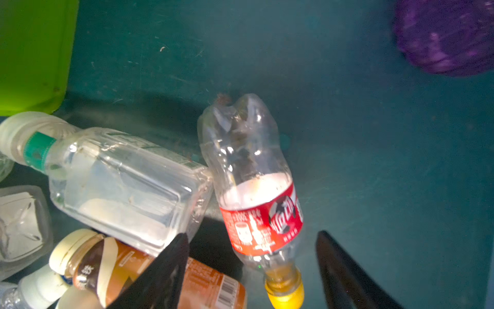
Which way and how far, horizontally and vertically, to line the fingers up with the yellow cap seen at (287, 298), in cm?
right by 2.9 centimetres; down by 5.8 centimetres
How far into the scene is the yellow cap seen at (287, 298), counting from the camera, in cm?
roughly 12.1 centimetres
